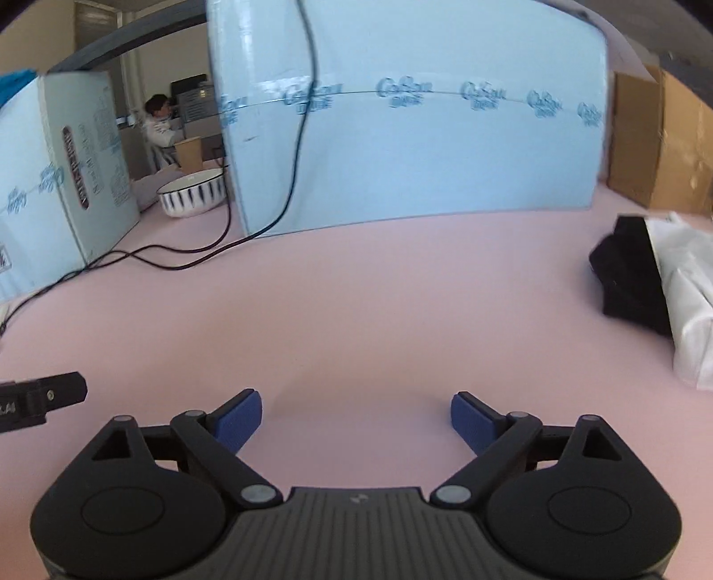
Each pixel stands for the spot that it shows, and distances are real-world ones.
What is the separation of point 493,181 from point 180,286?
0.35m

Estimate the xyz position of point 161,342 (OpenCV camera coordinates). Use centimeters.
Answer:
(-14.2, 2.0, 21.3)

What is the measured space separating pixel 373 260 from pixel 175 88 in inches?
151.22

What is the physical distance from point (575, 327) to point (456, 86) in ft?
0.82

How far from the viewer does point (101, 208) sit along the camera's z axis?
13.51 inches

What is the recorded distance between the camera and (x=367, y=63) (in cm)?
24.0

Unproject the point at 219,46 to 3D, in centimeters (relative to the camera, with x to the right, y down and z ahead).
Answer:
(-12.2, -23.7, 20.3)

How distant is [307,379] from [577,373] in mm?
161

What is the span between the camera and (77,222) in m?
0.29

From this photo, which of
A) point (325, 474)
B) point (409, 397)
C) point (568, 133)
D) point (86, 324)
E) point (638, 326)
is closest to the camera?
point (325, 474)

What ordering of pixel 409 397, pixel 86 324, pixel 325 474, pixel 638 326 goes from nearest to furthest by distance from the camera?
pixel 325 474 → pixel 409 397 → pixel 638 326 → pixel 86 324

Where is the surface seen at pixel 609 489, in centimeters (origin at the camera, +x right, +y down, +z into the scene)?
(5.1, 3.5, 4.6)

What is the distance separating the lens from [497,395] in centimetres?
16.3

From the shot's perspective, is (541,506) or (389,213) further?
(389,213)

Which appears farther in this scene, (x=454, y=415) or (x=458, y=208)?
(x=458, y=208)

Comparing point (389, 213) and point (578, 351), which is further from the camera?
point (389, 213)

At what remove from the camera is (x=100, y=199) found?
0.34m

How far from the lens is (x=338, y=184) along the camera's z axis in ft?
1.02

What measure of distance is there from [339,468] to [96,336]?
0.778 ft

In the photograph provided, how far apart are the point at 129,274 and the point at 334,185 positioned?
245mm

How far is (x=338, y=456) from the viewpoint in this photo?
5.67 inches

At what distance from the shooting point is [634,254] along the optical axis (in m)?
0.21

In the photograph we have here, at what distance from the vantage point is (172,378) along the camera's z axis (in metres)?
0.19
